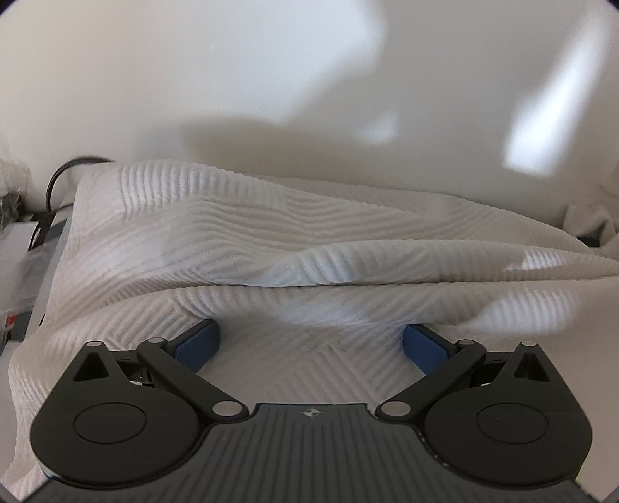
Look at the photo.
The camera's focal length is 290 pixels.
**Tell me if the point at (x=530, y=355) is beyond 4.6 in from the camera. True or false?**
false

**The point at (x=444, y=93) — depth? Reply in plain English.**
The point at (x=444, y=93) has a depth from the camera of 19.1 cm.

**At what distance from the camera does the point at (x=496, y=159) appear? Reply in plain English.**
The z-distance from the camera to the point at (x=496, y=159) is 22.6 cm.

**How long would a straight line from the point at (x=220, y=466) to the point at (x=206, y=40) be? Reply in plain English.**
The point at (x=220, y=466) and the point at (x=206, y=40) sit about 25.6 cm from each other.

